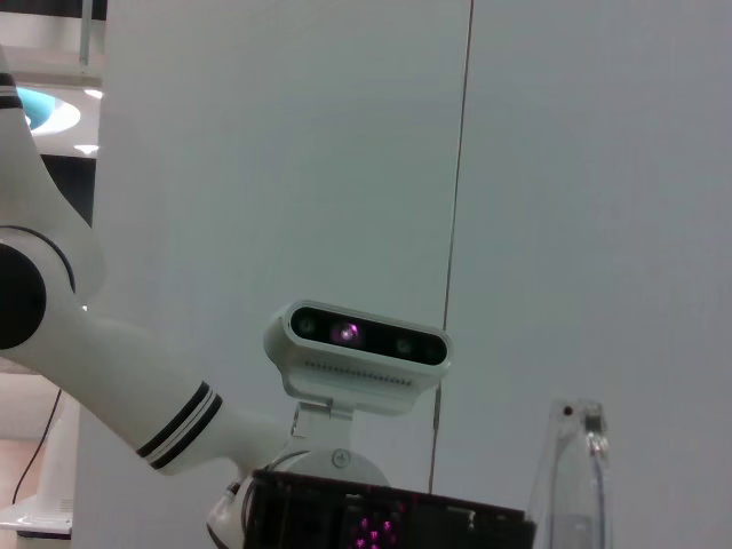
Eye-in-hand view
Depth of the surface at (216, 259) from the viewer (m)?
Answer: Approximately 0.775 metres
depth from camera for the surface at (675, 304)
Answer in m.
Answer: Approximately 0.779 metres
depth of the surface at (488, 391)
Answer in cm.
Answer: Approximately 78.1 centimetres
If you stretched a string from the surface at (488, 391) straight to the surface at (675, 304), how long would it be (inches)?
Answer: Approximately 9.0 inches
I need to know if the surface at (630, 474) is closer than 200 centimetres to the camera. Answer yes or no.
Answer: Yes
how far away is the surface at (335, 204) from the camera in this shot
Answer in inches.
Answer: Approximately 30.4 inches
